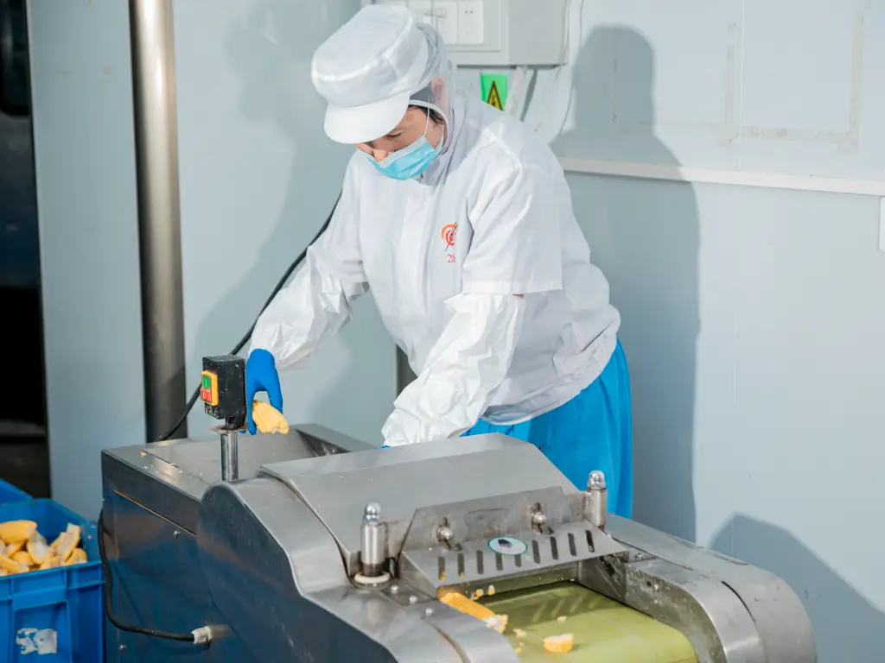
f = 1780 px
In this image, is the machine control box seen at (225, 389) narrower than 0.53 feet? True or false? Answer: true
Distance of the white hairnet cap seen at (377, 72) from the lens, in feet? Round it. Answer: 11 feet
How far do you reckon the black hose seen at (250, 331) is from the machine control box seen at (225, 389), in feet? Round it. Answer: 3 feet
